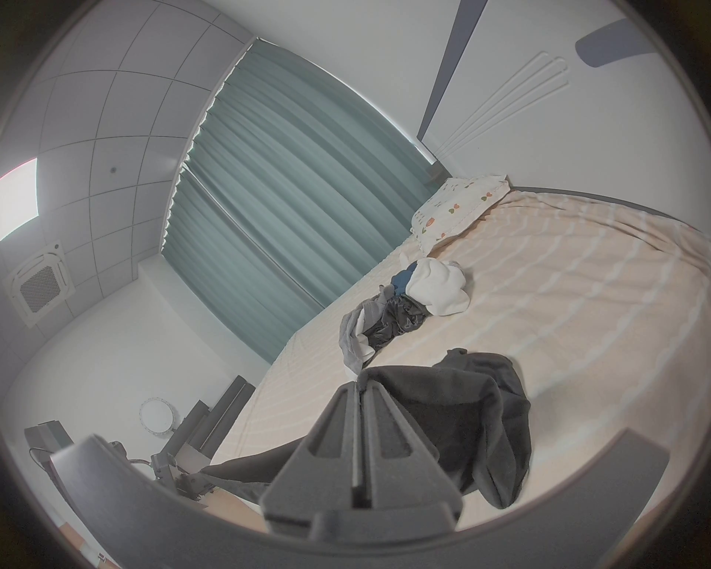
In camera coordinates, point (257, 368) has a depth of 9 feet.
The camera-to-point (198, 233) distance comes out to 7 feet.
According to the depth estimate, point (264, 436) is 2 feet from the camera.
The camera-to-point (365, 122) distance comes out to 4 feet.
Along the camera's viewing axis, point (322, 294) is 7 feet out.
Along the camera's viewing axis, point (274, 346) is 9 feet out.
